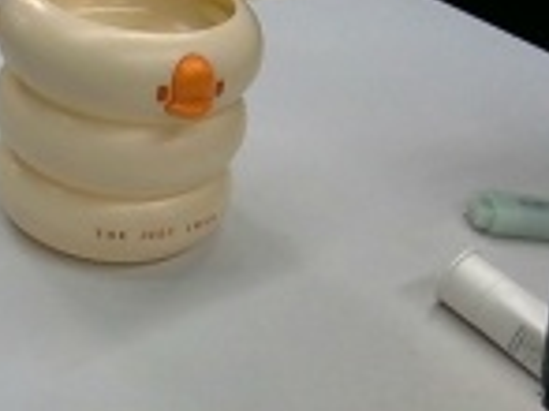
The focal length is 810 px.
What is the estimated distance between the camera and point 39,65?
10.68 inches

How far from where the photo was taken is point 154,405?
0.265 m

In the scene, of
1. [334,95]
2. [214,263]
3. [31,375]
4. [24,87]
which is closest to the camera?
[31,375]

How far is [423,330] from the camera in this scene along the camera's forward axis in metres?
0.332

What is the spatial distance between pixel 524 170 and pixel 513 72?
14.4 cm

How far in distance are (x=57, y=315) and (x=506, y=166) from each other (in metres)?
0.281

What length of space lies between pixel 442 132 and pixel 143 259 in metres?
0.237

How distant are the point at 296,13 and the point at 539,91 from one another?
0.588 ft

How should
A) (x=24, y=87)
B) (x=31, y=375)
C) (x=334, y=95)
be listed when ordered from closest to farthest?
(x=31, y=375) < (x=24, y=87) < (x=334, y=95)

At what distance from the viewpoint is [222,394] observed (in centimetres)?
27.7

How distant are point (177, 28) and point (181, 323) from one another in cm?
12.6

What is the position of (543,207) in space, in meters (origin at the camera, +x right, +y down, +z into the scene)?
(0.128, 0.001, 0.409)

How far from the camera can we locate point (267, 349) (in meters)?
0.302

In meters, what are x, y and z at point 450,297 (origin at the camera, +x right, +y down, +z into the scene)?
(0.069, 0.037, 0.336)

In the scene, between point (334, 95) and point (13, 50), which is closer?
point (13, 50)

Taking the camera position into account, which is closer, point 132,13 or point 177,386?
point 177,386

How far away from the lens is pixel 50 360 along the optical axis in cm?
27.0

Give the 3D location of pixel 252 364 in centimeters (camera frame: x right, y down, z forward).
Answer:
(-0.9, 5.7, 29.3)

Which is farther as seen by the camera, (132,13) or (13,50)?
(132,13)

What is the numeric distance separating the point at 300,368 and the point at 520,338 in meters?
0.086

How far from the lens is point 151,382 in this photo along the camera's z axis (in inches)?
10.76

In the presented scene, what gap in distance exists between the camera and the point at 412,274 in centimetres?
36.3

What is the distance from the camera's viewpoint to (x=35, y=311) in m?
0.288
